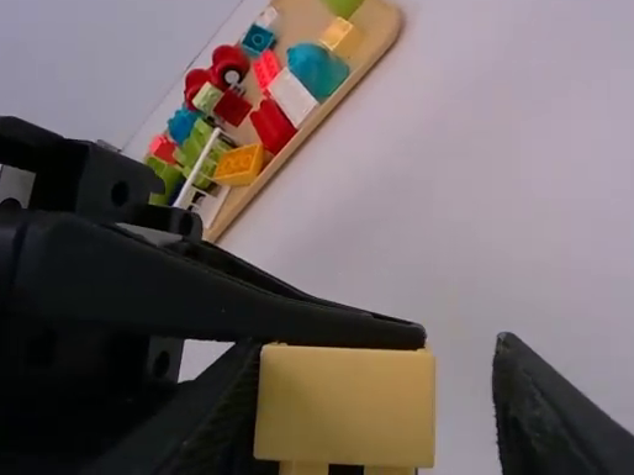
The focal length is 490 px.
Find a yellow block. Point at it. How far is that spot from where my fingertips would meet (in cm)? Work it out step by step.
Where the fingertips would meet: at (378, 361), depth ≈ 9.5 cm
Yellow block: at (241, 165), depth ≈ 47.1 cm
Ahead = object depth - fingertip depth = 47.1 - 9.5 = 37.6 cm
Right of the fingertips ≈ -13.1 cm
Down from the fingertips ≈ -5.3 cm
Straight-line distance = sqrt(ahead^2 + right^2 + down^2) = sqrt(37.6^2 + (-13.1)^2 + (-5.3)^2) = 40.2 cm
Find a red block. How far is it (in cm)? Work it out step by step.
Pixel: (273, 126)
Edge pixels: (259, 135), (284, 115)
Size in pixels = sqrt((284 - 259)^2 + (135 - 115)^2) = 32 px
Physical size ≈ 3.2 cm
Distance from the camera = focal length * physical size / size in pixels = 490 * 3.2 / 32 = 49.0 cm
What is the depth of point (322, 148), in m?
0.444
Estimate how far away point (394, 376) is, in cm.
8.6
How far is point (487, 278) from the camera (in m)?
0.285
